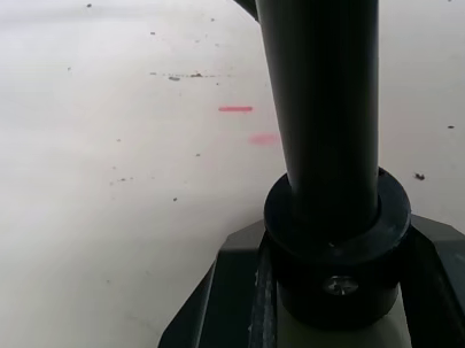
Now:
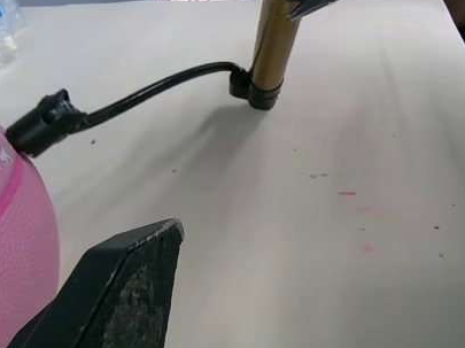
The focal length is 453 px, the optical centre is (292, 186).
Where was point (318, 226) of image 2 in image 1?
[161, 180]
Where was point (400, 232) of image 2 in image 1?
hidden
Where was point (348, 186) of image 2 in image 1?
[240, 96]
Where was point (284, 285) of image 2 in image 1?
[38, 332]
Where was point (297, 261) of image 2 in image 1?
[92, 264]
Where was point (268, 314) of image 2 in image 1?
out of view
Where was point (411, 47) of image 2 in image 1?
out of view
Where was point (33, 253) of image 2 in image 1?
out of view
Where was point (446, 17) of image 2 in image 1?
out of view
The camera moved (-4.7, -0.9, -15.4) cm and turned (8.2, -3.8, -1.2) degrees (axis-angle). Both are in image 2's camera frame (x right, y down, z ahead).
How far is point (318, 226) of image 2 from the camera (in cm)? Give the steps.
Match in image 1: (161, 180)
Lens distortion: small
Corrected for the turn = (161, 180) rotated by (-8.2, 3.8, 1.2) degrees = (192, 242)
Disparity in x = 192 - 318 = -126 px
Pixels from centre = 192 - 292 = -100 px
Depth = (focal length * move right - pixels from centre * move ahead) / disparity = (453 * (-4.7) - (-100) * (-15.4)) / (-126) = (-2129.1 - 1540) / (-126) = -3669.1 / (-126) = 29.1 cm
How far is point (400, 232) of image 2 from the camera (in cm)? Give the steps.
Match in image 1: hidden, so can't triangulate
Depth ≈ 28.2 cm
